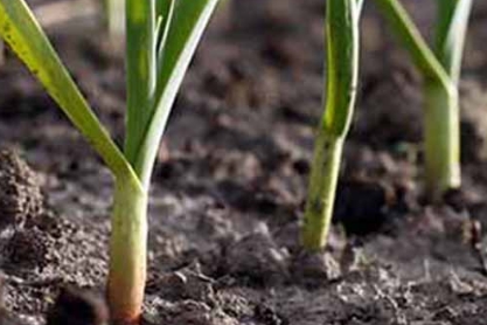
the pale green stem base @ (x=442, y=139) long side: 3.7 cm
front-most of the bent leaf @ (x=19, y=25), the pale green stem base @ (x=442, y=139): the bent leaf
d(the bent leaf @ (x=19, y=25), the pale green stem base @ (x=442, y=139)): 21.3 cm
